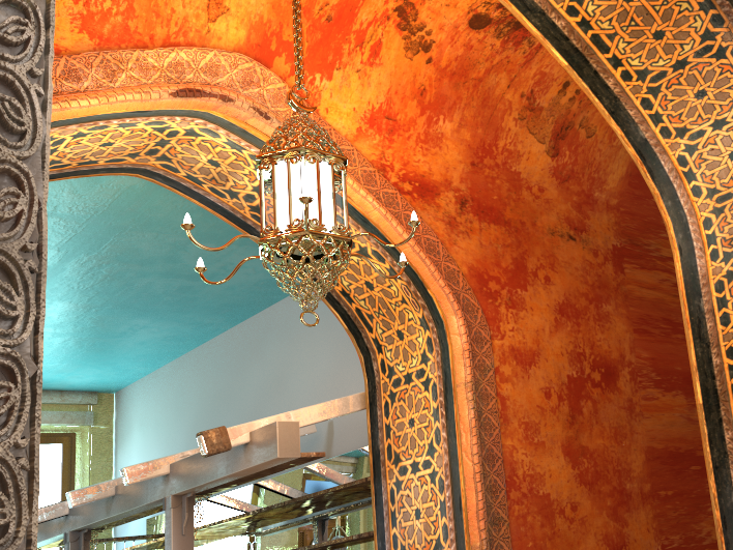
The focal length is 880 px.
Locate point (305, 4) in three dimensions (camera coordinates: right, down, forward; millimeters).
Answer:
(-376, -1727, 6146)

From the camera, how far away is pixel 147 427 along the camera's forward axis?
12.4 meters

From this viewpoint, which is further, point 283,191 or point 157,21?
point 157,21

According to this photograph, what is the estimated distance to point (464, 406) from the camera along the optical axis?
20.9ft

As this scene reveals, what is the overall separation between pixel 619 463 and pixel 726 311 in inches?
115

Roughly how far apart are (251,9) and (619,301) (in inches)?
152

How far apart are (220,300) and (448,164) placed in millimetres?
3701

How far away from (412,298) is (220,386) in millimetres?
4635

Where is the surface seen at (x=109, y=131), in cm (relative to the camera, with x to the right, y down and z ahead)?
(-147, -85, 606)

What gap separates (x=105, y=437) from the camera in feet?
43.1

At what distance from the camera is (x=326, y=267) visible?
4.84m

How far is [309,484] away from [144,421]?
13.6 ft

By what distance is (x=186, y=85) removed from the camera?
588 centimetres

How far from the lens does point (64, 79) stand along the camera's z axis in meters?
5.56

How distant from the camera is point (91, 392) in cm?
1318

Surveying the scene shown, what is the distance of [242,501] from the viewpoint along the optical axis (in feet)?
32.7

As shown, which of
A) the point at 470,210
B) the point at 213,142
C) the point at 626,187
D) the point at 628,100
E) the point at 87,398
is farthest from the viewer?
the point at 87,398

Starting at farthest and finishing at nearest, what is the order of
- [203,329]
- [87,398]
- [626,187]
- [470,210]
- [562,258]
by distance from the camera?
1. [87,398]
2. [203,329]
3. [626,187]
4. [562,258]
5. [470,210]

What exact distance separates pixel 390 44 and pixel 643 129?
228 centimetres

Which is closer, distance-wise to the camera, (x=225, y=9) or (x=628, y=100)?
(x=628, y=100)

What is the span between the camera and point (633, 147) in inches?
195

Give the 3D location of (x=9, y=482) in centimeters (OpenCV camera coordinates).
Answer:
(-52, 32, 158)

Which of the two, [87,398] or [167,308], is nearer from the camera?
[167,308]
